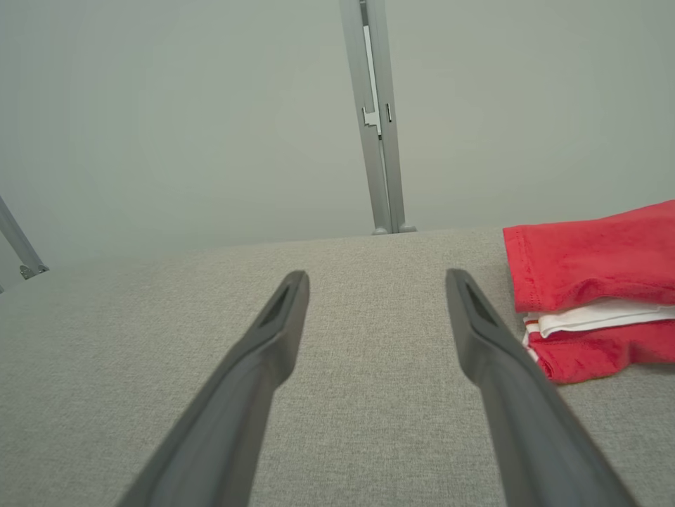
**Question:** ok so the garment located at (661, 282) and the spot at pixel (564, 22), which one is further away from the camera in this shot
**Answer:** The spot at pixel (564, 22).

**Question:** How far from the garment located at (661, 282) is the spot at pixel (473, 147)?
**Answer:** 0.415 meters.

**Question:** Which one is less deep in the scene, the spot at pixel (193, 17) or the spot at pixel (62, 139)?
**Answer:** The spot at pixel (193, 17).

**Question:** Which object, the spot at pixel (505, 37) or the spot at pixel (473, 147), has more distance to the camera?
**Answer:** The spot at pixel (473, 147).

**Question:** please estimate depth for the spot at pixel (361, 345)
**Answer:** 0.274 meters.

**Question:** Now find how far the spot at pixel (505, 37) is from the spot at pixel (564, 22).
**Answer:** 0.081 meters.

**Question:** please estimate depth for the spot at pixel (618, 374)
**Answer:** 0.211 meters.

